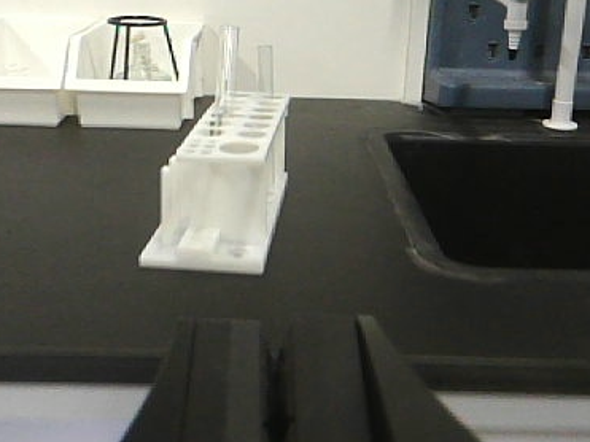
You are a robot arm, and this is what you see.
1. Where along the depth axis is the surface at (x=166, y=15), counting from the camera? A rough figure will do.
46 inches
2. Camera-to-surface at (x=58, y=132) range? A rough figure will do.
38 inches
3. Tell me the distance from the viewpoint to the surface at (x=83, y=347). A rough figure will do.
20 inches
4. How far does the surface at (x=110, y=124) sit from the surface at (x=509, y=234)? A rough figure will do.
21 inches
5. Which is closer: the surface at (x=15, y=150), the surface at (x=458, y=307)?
The surface at (x=458, y=307)
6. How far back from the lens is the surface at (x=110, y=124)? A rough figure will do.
40 inches
